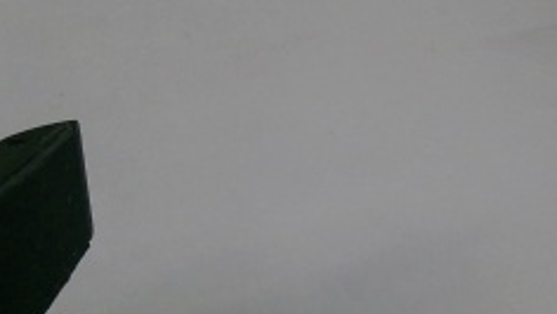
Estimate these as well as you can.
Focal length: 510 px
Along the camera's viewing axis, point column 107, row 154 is 0.233 m out.
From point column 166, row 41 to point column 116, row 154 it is 0.088 m.
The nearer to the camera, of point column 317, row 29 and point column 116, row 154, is point column 116, row 154.
